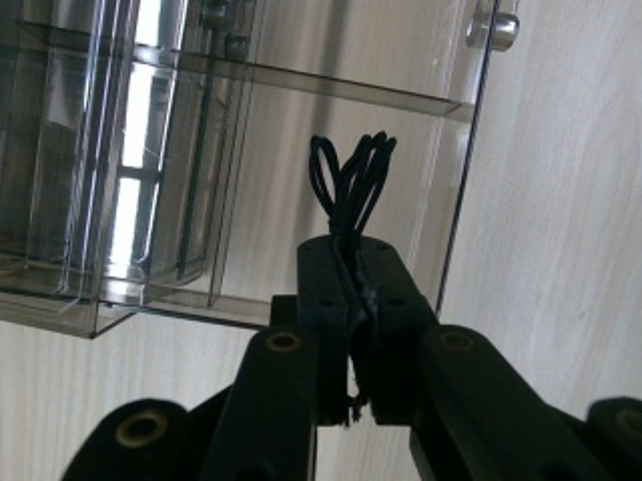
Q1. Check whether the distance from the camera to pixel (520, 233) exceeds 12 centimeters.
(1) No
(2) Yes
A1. (2) Yes

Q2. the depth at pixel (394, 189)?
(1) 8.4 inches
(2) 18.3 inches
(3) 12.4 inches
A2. (1) 8.4 inches

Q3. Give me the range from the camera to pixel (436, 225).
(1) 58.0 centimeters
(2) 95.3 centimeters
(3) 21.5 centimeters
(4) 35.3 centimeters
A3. (3) 21.5 centimeters

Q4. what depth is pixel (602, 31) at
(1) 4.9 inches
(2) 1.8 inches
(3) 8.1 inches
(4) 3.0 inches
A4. (3) 8.1 inches

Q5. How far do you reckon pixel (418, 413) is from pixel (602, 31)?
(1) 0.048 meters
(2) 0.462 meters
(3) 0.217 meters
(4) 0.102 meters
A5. (3) 0.217 meters

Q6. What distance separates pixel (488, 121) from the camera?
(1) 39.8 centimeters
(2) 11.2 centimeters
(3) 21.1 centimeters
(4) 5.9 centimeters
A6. (3) 21.1 centimeters

